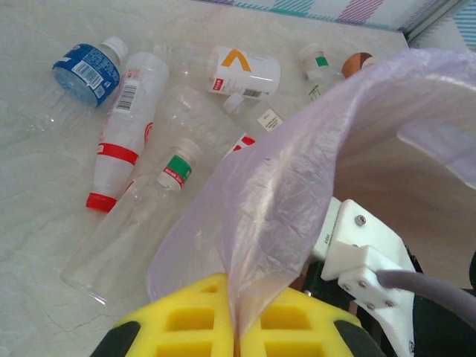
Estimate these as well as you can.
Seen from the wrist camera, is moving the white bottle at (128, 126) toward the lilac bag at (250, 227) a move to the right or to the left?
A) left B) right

B)

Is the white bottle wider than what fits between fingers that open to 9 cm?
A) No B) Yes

A)

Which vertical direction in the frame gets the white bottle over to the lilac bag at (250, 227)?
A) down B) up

A)

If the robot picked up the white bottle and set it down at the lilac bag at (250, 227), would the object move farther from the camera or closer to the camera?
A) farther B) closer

B)

